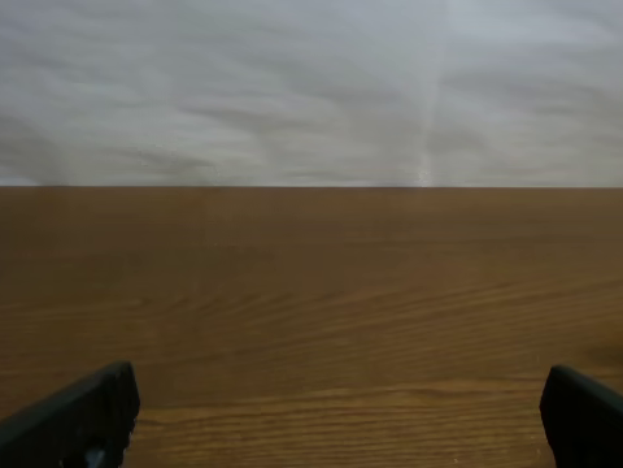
| pixel <527, 423> range from camera | 12 inches. |
| nearest to cam (pixel <357, 130>|pixel <419, 338>) | Pixel <419, 338>. |
| pixel <423, 154> → pixel <173, 430> length | 21 inches. |
| distance from pixel <527, 423> to pixel <158, 248> | 16 inches. |
| measured depth of pixel <401, 83> | 23 inches. |
| closer: pixel <423, 154> or pixel <158, 248> | Pixel <158, 248>. |
